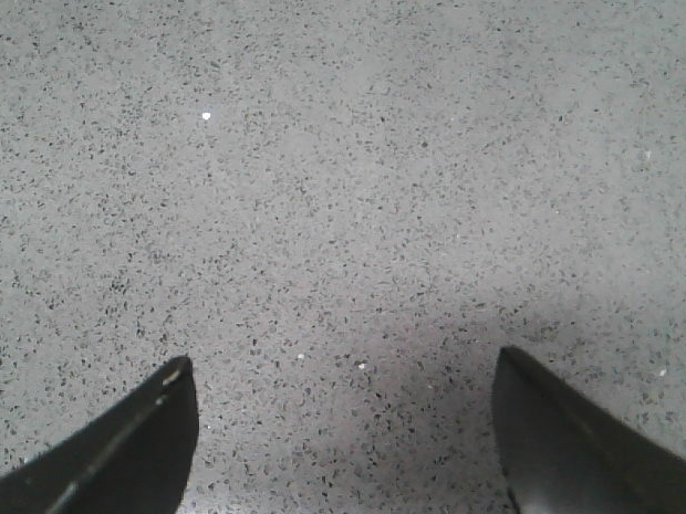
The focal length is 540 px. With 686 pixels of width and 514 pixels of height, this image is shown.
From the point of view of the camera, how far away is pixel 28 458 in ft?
0.78

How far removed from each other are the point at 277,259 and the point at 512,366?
0.18m

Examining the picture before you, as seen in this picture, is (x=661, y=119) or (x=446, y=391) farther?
(x=661, y=119)

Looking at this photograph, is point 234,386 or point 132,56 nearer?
point 234,386

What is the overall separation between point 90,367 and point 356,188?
0.15m

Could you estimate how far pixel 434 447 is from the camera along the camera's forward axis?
23.6cm

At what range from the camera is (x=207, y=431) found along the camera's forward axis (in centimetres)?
24.0

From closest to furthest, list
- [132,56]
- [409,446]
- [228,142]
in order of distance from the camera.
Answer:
[409,446] < [228,142] < [132,56]

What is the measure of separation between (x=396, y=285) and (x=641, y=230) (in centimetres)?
12.3

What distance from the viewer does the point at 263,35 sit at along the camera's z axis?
31.3 cm

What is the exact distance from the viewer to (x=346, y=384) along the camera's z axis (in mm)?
245

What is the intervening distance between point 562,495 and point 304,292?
18.4 cm

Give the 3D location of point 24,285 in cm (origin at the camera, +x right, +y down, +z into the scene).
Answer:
(-15.3, 1.4, 26.4)

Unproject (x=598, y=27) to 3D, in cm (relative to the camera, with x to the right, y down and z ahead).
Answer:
(14.6, -13.2, 31.2)

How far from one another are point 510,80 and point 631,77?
6.5 centimetres

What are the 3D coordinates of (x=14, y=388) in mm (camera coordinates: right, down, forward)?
(-147, 59, 248)

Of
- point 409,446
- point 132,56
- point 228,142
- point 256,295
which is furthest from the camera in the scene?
point 132,56

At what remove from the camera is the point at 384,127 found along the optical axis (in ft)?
0.95

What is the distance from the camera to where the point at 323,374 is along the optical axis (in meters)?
0.25

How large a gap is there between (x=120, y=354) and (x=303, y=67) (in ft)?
0.59

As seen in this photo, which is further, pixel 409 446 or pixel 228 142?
pixel 228 142

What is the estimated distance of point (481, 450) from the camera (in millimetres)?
235

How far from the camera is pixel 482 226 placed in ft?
0.89
